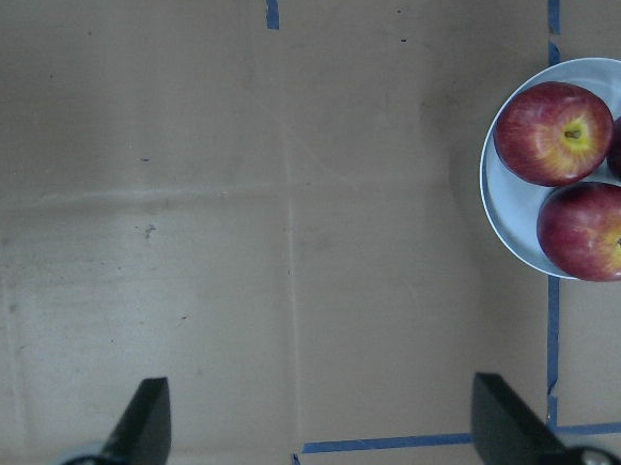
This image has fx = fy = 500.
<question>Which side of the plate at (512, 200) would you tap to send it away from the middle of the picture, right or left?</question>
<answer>Left.</answer>
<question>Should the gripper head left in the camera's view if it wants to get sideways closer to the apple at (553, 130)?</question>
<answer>No.</answer>
